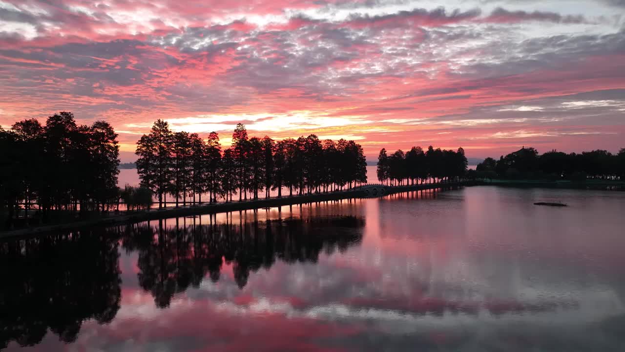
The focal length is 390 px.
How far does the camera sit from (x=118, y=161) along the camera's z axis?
6444 cm

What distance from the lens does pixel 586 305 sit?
2430 cm

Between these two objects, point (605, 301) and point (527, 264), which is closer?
point (605, 301)

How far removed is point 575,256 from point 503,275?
42.6 feet

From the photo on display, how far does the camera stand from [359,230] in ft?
182

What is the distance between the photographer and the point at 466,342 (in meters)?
19.0

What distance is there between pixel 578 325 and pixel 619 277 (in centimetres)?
1397

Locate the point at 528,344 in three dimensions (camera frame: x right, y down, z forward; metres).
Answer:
(10.47, 8.17, 18.80)

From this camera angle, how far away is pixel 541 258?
122 ft

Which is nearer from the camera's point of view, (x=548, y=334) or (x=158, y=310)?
(x=548, y=334)

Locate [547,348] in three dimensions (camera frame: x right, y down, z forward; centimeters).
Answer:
(1116, 819, 1842)

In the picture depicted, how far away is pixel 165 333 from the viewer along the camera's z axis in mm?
20250

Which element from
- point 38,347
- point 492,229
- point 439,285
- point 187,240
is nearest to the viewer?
point 38,347

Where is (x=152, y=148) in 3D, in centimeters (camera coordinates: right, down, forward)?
(-3010, -518, 7281)

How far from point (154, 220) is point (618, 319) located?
61308 millimetres

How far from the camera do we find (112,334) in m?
20.2

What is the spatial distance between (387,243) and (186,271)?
2271 centimetres

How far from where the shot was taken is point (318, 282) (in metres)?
29.2

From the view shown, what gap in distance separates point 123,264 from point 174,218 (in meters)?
32.6

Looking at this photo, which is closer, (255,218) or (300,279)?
(300,279)

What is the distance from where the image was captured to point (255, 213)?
74.9 meters

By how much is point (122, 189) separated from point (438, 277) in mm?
64022

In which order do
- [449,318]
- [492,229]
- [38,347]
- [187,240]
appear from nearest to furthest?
[38,347]
[449,318]
[187,240]
[492,229]
